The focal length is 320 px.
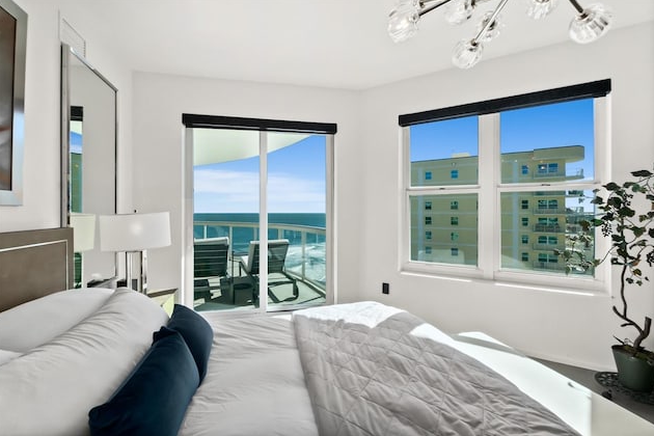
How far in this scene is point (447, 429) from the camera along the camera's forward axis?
101 cm

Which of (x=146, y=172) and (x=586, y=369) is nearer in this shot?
(x=586, y=369)

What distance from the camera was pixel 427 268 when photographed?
3.35 m

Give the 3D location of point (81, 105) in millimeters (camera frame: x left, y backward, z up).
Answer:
(1503, -1970, 689)

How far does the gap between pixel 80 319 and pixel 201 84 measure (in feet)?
8.46

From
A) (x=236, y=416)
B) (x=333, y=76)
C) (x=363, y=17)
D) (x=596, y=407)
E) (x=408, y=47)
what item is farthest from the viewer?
(x=333, y=76)

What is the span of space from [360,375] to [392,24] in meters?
1.44

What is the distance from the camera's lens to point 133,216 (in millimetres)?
2101

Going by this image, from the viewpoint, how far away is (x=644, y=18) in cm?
233

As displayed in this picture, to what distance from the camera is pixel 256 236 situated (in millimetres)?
3441

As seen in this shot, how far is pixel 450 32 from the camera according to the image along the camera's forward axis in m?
2.44

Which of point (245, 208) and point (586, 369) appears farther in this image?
point (245, 208)

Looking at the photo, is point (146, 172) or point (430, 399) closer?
point (430, 399)

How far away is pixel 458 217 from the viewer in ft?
10.6

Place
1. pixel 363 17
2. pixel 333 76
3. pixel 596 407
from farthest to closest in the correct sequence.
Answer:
pixel 333 76, pixel 363 17, pixel 596 407

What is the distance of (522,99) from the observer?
9.16 feet

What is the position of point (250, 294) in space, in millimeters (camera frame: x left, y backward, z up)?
(818, -3456, -818)

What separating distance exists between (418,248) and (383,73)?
1.81 metres

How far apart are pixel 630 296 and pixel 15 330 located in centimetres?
360

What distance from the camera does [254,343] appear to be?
64.9 inches

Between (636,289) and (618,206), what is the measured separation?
0.73 meters

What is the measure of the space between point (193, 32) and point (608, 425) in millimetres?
3148

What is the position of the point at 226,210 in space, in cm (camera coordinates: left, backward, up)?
(104, -336, 8)
